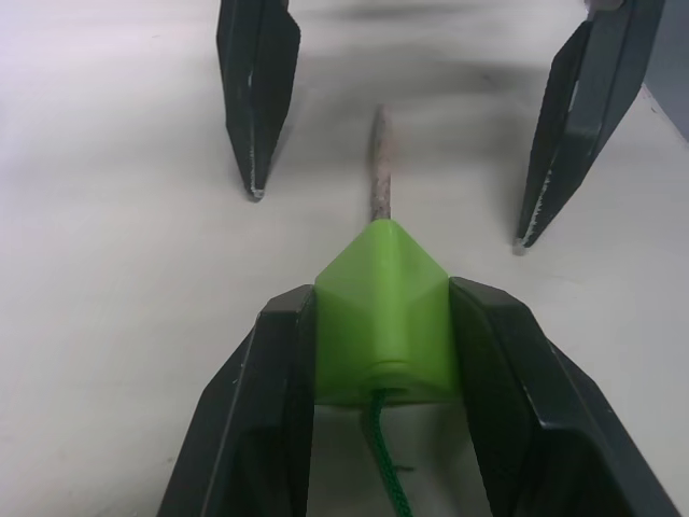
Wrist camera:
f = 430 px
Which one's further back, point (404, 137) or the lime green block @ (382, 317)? Point (404, 137).
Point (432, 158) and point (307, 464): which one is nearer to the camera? Point (307, 464).
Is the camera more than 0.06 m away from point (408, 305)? Yep.
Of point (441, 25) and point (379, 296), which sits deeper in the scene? Point (441, 25).
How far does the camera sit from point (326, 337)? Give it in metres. 0.083 m.
